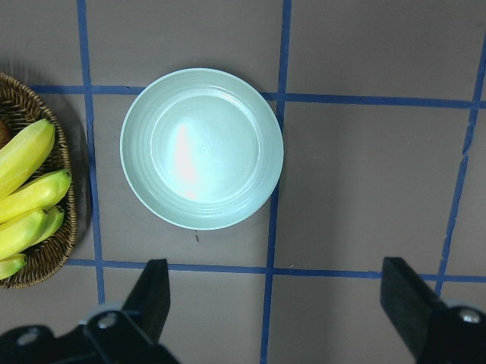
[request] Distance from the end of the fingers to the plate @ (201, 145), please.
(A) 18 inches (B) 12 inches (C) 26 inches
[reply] B
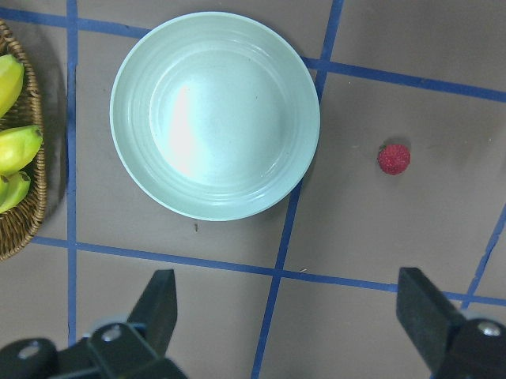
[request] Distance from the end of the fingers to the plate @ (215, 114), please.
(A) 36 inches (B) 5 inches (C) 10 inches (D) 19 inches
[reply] C
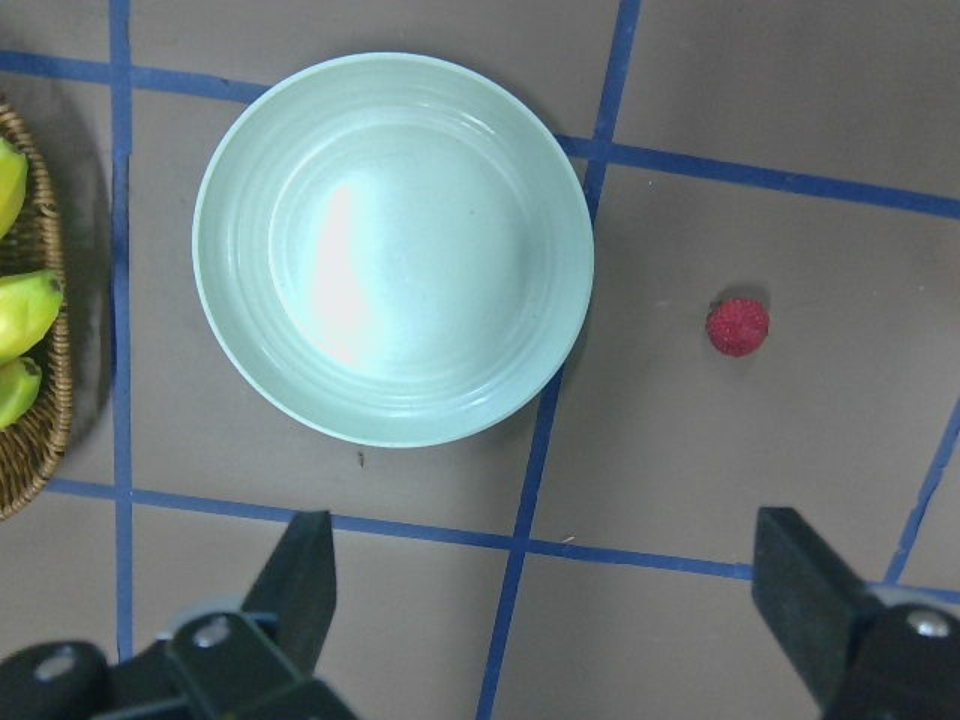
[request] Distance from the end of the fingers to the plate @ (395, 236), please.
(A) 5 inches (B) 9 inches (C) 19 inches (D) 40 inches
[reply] B
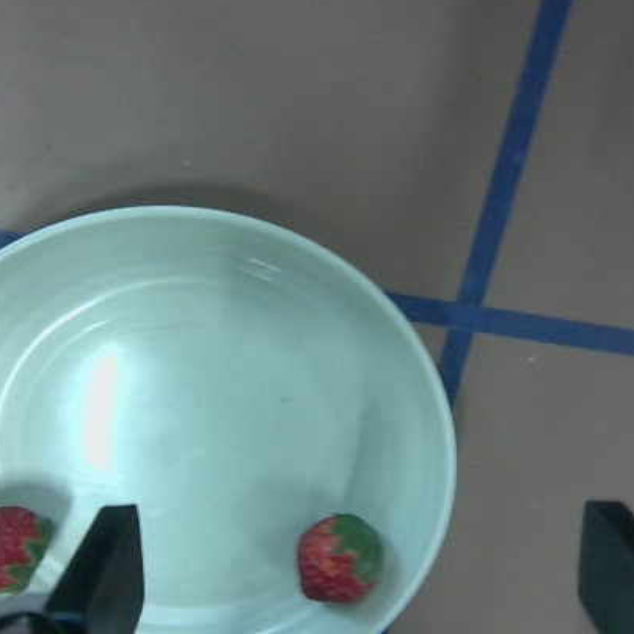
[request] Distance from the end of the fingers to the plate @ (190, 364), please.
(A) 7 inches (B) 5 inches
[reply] B
